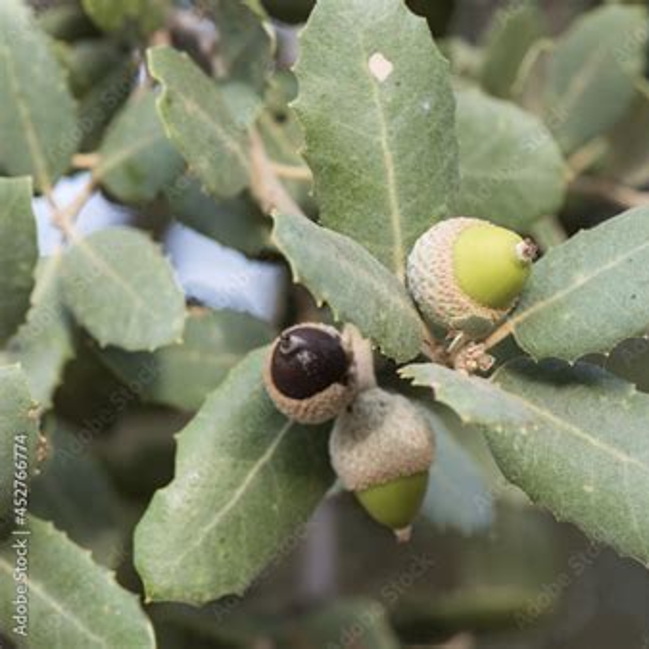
1. What is the real-world size of the immature acorn at column 384, row 457 at its longest (cm)?
2.0 cm
2. In the actual world, the immature acorn at column 384, row 457 is how far from the holly-like leaf at column 628, row 467?
A: 14.5 cm
B: 1.6 cm
C: 6.9 cm
D: 3.3 cm
D
3. Give me the width of the immature acorn at column 384, row 457, please. In cm, please.
1.4 cm
4. Planning a pinch grasp on the acorn cap at column 446, row 283: how wide is it (cm)?
1.4 cm
